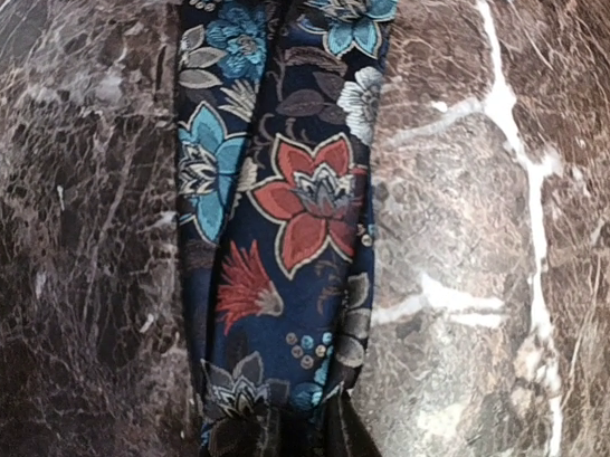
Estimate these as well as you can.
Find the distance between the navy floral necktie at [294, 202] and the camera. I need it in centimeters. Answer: In camera coordinates, the navy floral necktie at [294, 202] has a depth of 10.3 cm.
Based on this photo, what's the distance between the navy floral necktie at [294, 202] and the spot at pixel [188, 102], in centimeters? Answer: Straight-line distance, the navy floral necktie at [294, 202] to the spot at pixel [188, 102]: 4.3 cm.
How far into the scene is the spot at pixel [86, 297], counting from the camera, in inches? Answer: Seen from the camera, the spot at pixel [86, 297] lies at a depth of 4.0 in.
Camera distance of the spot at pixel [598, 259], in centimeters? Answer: Along the camera's viewing axis, the spot at pixel [598, 259] is 10.9 cm out.
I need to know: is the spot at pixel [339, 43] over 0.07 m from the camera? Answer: yes
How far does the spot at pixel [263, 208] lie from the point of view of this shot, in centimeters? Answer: The distance from the camera to the spot at pixel [263, 208] is 10.2 cm.
